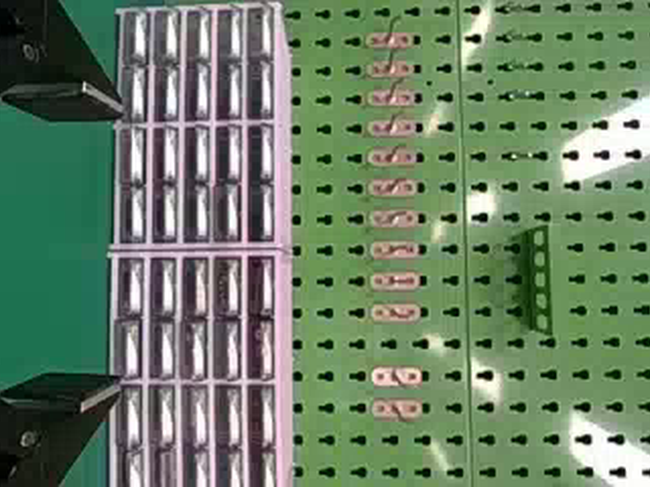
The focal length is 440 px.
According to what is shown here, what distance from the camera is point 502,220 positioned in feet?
2.300

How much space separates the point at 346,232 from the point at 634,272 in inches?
17.99

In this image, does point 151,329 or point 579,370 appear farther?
point 579,370

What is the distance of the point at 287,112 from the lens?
0.670 metres

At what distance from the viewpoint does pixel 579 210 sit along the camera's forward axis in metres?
0.699

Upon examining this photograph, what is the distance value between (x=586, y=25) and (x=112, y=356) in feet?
2.873

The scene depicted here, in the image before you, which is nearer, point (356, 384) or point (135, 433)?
point (135, 433)

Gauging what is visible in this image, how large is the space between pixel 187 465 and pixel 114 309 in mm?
217

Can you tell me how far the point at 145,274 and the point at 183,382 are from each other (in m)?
0.145

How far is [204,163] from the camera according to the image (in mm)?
565

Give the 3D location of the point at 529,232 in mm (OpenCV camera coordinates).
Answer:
(315, -17, 680)

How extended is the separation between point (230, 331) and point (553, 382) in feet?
1.650

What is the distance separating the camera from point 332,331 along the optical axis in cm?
69.7

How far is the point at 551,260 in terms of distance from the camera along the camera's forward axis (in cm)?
62.5

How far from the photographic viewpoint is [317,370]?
2.273 ft

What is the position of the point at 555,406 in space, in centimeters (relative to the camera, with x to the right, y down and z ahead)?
(36.7, 26.1, 69.5)

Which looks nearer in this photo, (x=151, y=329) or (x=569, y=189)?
(x=151, y=329)

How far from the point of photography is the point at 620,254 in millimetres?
692

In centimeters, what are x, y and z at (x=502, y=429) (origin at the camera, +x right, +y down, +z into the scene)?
(27.6, 28.9, 67.8)

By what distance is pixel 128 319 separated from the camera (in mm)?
551

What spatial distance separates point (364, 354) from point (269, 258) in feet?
0.808
